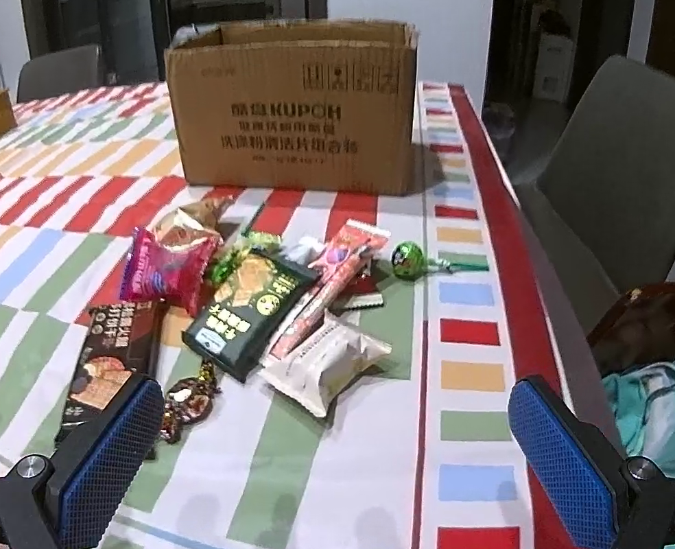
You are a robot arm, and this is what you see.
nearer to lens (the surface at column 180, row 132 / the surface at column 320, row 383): The surface at column 320, row 383
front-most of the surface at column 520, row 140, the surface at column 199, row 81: The surface at column 199, row 81
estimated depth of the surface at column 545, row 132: 2.50 metres
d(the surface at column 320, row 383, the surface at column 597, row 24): 3.52 metres
